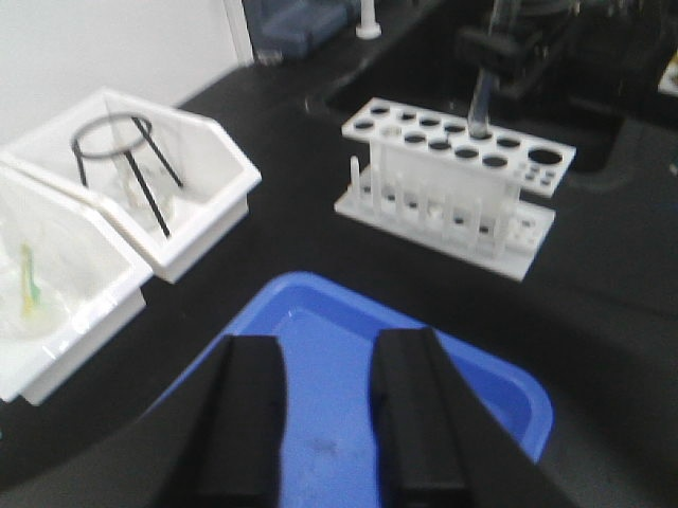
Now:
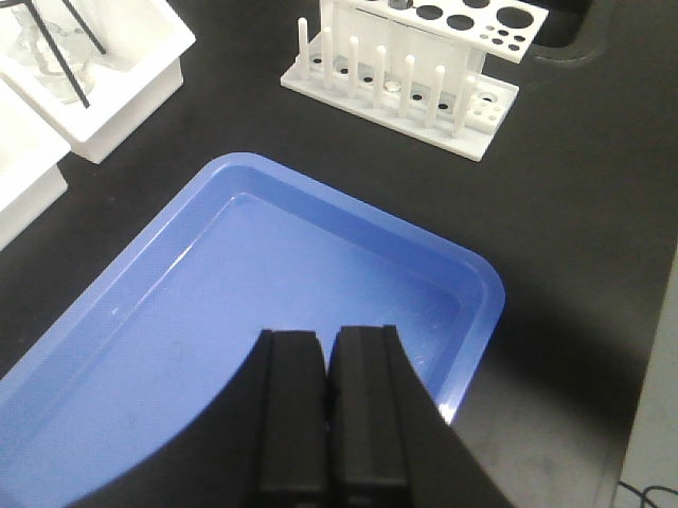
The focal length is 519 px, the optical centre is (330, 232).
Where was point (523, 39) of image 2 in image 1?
[554, 175]
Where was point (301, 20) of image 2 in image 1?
[353, 158]
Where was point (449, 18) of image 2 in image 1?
[484, 156]
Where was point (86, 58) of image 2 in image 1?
[168, 193]
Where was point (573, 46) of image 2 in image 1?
[604, 172]
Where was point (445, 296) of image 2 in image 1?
[495, 415]
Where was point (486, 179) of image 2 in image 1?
[529, 298]
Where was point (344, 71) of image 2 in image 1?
[391, 198]
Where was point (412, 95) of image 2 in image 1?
[454, 220]
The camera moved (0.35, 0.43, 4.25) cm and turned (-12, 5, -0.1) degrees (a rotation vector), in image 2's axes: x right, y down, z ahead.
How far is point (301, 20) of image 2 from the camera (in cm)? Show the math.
In image 1: (353, 158)
Lens distortion: small
Corrected for the turn = (353, 158) rotated by (12, -5, 0.1) degrees = (308, 42)
Disparity in y = 42 - 20 = 22 px
Pixels from centre = 42 - 232 = -190 px
Depth = (focal length · move down - pixels from centre · move ahead) / disparity = (519 · 0.43 - (-190) · 4.25) / 22 = (223.17 - (-807.5)) / 22 = 1030.67 / 22 = 46.8 cm
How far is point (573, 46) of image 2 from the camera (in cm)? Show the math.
In image 1: (604, 172)
Lens distortion: small
Corrected for the turn = (604, 172) rotated by (12, -5, 0.1) degrees = (560, 63)
Disparity in y = 63 - 46 = 17 px
Pixels from centre = 63 - 232 = -169 px
Depth = (focal length · move down - pixels from centre · move ahead) / disparity = (519 · 0.43 - (-169) · 4.25) / 17 = (223.17 - (-718.25)) / 17 = 941.42 / 17 = 55.4 cm
